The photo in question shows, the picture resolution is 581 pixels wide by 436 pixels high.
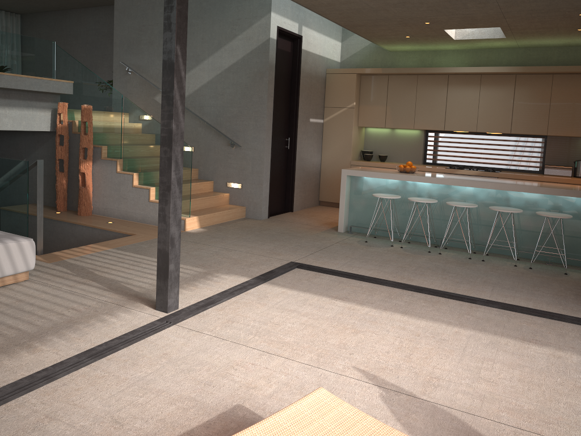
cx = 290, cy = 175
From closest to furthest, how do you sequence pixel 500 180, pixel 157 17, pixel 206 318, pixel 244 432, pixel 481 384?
pixel 244 432 < pixel 481 384 < pixel 206 318 < pixel 500 180 < pixel 157 17

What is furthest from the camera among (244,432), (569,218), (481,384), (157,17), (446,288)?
(157,17)

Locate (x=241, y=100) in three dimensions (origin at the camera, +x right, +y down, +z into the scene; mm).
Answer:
(-765, -1171, 7817)

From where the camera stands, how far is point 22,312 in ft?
12.0

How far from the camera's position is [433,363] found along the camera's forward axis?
322 cm

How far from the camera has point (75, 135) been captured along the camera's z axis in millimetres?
7610

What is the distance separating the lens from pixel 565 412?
272 cm

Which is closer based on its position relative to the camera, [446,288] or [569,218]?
[446,288]

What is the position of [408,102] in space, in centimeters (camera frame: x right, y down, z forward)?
(208, -129, 884)

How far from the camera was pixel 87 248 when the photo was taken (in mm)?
5538

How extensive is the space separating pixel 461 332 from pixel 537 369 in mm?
627

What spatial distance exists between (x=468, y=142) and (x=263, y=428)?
7.84 m

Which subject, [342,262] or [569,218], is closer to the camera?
[342,262]

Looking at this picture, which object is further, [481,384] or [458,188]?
[458,188]

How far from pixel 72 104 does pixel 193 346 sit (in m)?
5.66

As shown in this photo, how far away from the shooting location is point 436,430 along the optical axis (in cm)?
249

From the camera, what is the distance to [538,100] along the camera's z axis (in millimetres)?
7858

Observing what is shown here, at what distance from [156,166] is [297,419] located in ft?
17.7

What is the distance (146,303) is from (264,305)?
94cm

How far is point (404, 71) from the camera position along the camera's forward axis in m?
8.62

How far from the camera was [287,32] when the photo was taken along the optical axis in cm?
794

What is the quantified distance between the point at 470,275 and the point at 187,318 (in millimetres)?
3041

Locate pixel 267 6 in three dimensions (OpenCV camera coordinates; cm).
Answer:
(-34, -253, 749)
